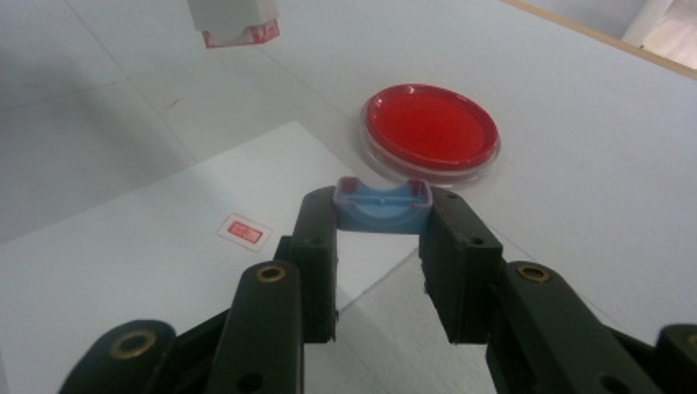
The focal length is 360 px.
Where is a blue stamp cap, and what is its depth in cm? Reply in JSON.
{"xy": [382, 207], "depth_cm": 8.3}
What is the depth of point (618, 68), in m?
0.311
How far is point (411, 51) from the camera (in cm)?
28.8
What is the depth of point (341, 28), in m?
0.305
